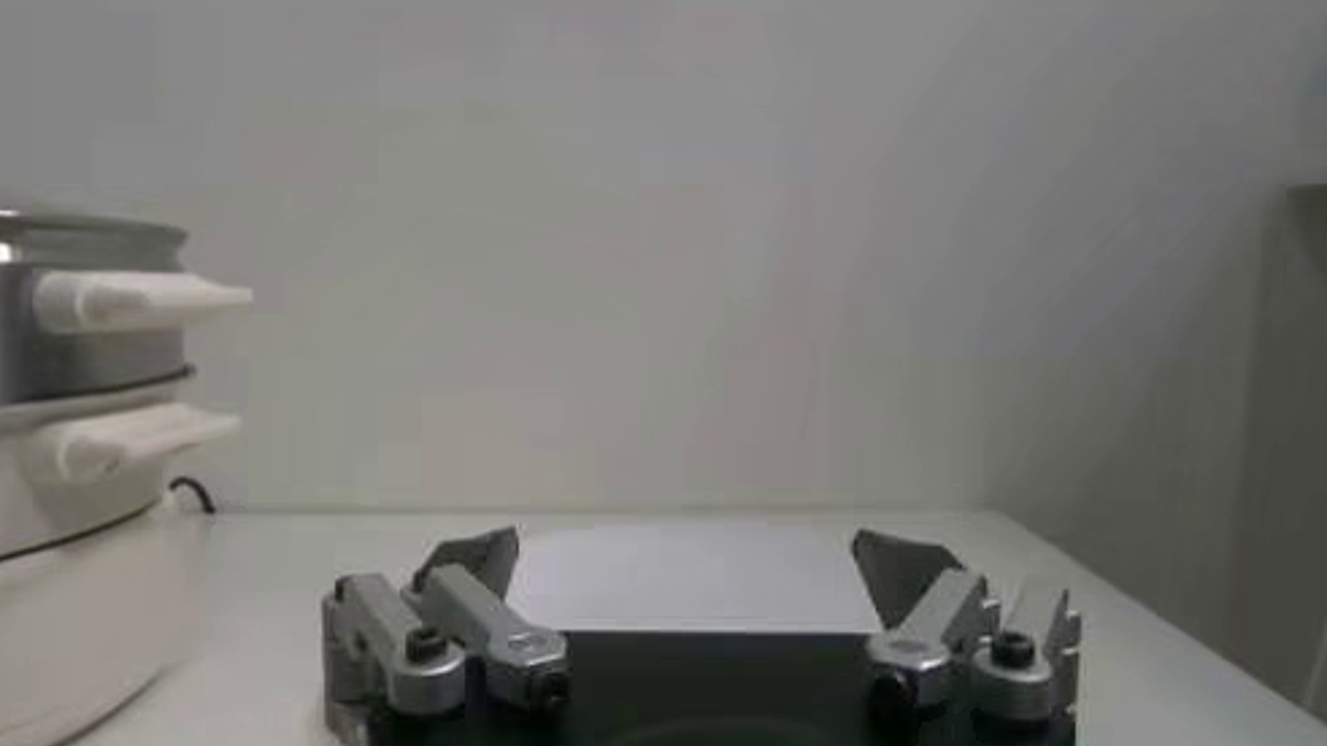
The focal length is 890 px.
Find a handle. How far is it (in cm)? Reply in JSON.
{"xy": [82, 301], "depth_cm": 33.6}
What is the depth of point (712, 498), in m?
0.755
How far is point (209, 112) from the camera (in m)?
0.728
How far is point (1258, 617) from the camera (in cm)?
77.9
